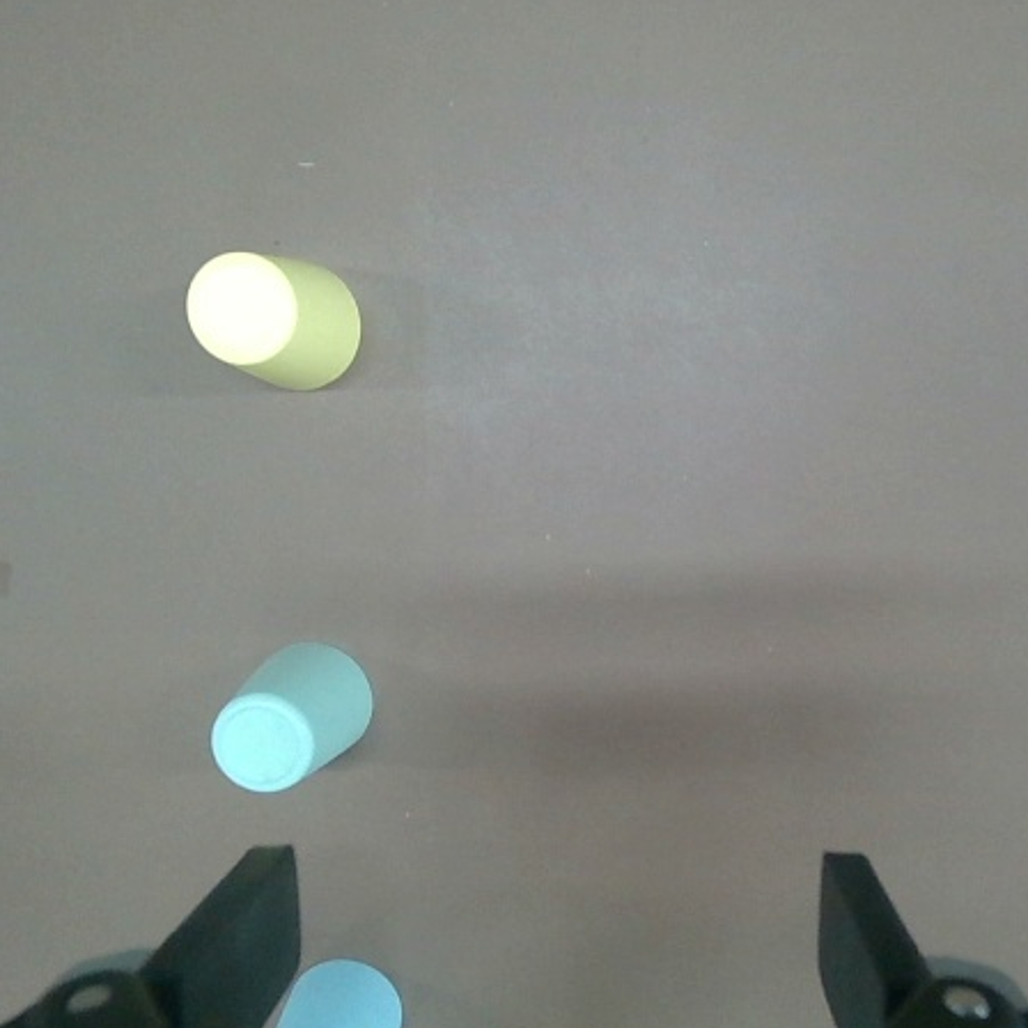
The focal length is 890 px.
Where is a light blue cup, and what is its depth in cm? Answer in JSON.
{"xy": [304, 707], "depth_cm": 49.1}
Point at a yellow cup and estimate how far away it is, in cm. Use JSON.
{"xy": [278, 317], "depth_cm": 44.8}
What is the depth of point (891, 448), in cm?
54.3
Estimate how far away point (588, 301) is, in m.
0.53
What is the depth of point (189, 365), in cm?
53.8
